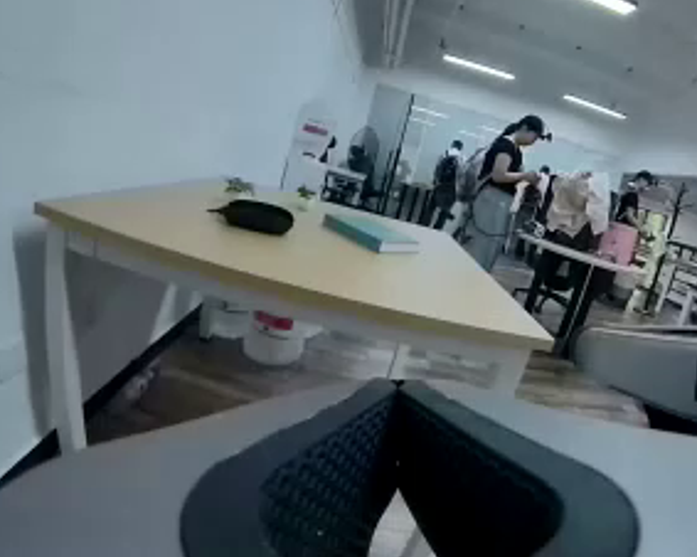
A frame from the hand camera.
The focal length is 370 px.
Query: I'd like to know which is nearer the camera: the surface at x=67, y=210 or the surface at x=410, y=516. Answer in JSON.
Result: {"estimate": "surface at x=67, y=210"}
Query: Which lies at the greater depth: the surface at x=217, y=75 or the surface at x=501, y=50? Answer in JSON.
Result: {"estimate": "surface at x=501, y=50"}
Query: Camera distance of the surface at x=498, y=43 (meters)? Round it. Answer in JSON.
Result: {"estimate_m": 4.3}
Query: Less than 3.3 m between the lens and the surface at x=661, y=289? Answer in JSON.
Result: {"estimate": false}
